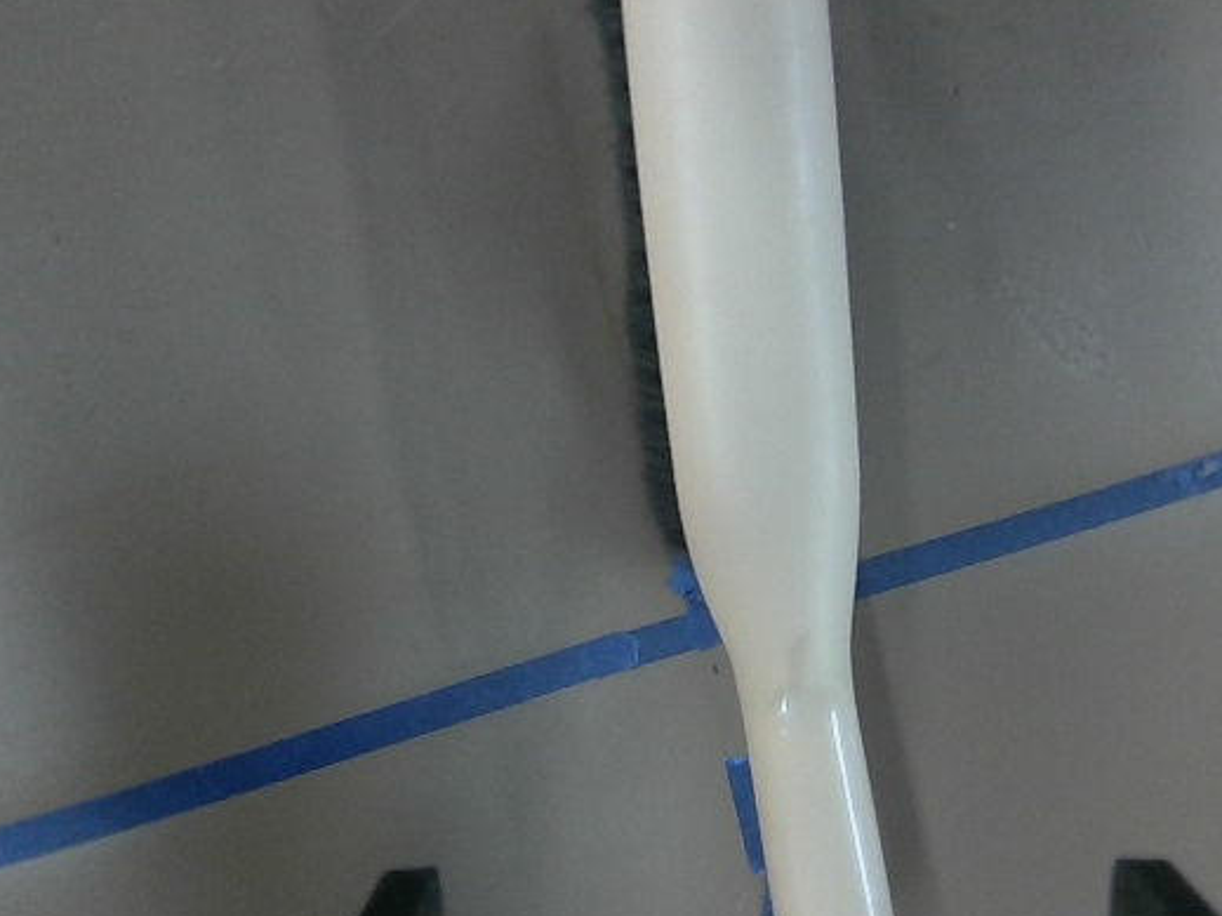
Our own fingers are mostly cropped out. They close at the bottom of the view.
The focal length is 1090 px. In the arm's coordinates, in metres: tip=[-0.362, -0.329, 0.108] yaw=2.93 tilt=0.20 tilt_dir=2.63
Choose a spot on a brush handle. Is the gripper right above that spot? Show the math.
Brush handle: at (721, 8)
Where the gripper would land: (646, 653)
Gap right in the picture ≈ 0.007 m
Gap up in the picture ≈ 0.137 m
Picture right, in the arm's axes = (cos(yaw), sin(yaw)) = (cos(2.93), sin(2.93)) = (-0.978, 0.210)
Picture up, in the arm's axes = (-sin(yaw), cos(yaw)) = (-0.210, -0.978)
Move = gap right × picture right + gap up × picture up = 0.007 × (-0.978, 0.210) + 0.137 × (-0.210, -0.978) = (-0.036, -0.133) m
Goal = tip + move = (-0.362, -0.329) + (-0.036, -0.133) = (-0.398, -0.462) m
Distance to move = √((-0.036)² + (-0.133)²) = 0.138 m
Lined up (within 0.02 m)? 0.138 ≥ 0.02, so no
